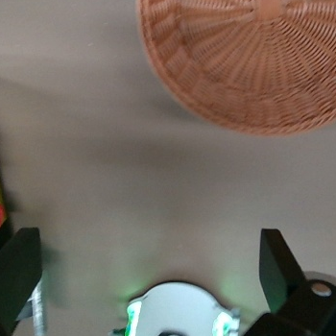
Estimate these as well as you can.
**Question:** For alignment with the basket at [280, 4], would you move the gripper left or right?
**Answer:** I'm going with right.

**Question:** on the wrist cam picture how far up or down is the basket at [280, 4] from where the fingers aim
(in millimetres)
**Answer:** Approximately 133 mm up.

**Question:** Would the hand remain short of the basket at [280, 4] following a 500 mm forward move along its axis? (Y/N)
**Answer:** N

